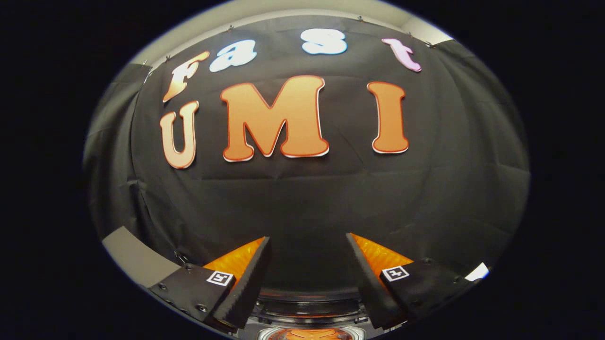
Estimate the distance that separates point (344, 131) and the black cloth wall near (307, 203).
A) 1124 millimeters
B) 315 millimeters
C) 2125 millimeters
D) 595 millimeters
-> B
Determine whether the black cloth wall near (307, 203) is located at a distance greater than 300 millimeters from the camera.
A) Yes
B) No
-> A
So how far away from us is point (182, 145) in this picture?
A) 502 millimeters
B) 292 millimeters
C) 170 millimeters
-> A
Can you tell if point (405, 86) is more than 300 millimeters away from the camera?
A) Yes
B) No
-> A
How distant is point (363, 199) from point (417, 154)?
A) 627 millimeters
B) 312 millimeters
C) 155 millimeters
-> B
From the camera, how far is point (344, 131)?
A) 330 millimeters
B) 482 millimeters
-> B
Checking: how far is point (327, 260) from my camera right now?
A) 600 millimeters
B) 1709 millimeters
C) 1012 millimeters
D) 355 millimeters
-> A
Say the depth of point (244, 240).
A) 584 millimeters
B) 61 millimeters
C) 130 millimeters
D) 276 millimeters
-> A
